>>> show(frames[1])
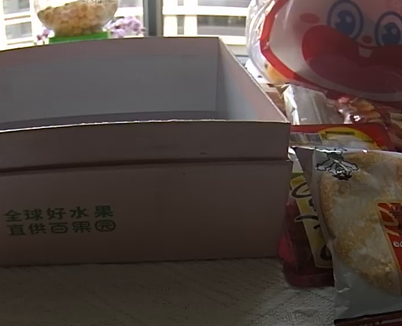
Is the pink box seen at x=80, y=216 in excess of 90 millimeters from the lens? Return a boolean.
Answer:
True
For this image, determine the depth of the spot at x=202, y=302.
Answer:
It's about 172 millimeters away.
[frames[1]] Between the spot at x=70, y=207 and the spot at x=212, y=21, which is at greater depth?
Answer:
The spot at x=212, y=21 lies farther out.
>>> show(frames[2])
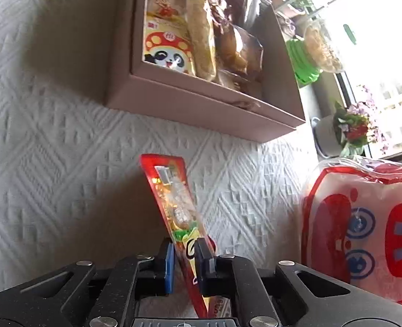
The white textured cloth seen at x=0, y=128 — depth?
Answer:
The white textured cloth seen at x=0, y=128 sits about 158 millimeters away.
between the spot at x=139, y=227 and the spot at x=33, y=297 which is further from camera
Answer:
The farther one is the spot at x=139, y=227.
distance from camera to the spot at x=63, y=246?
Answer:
Estimated at 168 millimeters.
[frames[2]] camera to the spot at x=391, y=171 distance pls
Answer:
About 279 millimeters from the camera.
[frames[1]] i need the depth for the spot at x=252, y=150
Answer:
169 millimeters from the camera.
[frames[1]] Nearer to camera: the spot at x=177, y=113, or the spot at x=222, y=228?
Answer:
The nearer one is the spot at x=222, y=228.
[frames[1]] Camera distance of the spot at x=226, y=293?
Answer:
About 177 millimeters.
